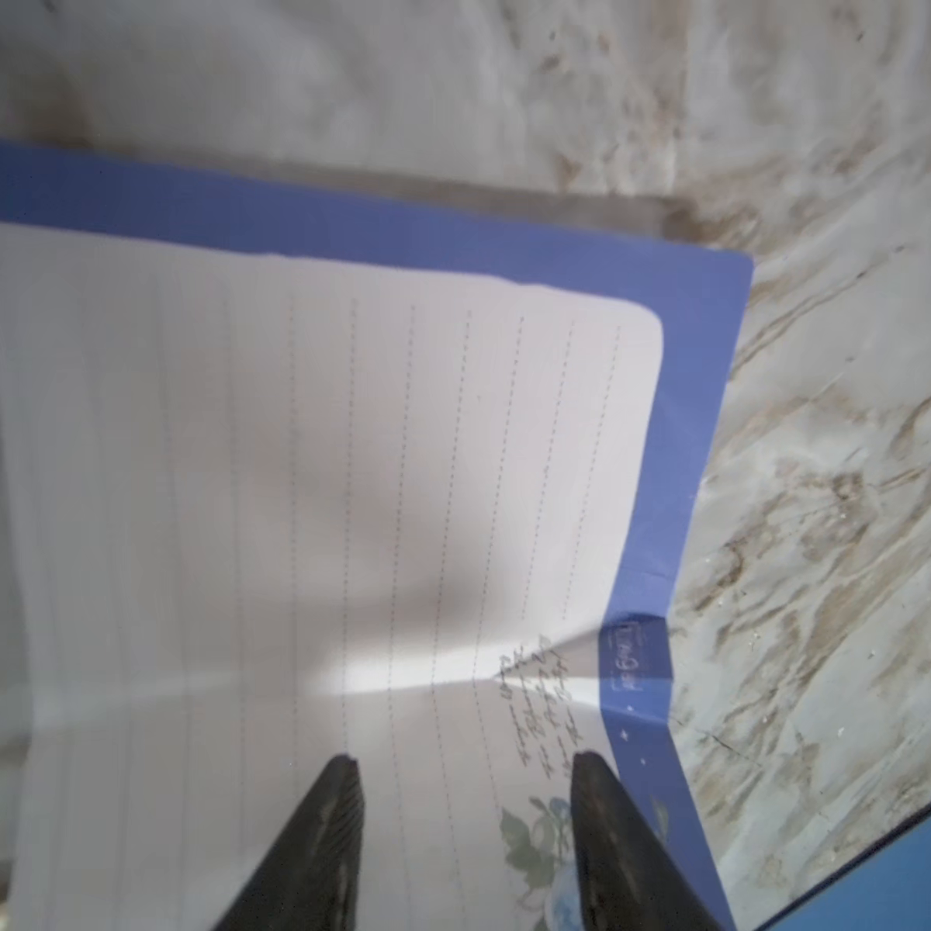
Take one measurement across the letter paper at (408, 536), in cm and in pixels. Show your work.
Real size ≈ 12.7 cm
Opposite edges: (14, 536), (685, 536)
Size in pixels = 685 - 14 = 671 px
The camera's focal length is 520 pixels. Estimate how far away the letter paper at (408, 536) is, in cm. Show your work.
Depth = focal length × real size / size in pixels = 520 × 12.7 / 671 = 9.8 cm
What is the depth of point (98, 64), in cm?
7.0
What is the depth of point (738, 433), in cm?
12.1
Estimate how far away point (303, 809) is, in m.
0.077
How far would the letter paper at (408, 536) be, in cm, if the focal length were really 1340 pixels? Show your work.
Depth = focal length × real size / size in pixels = 1340 × 12.7 / 671 = 25.4 cm
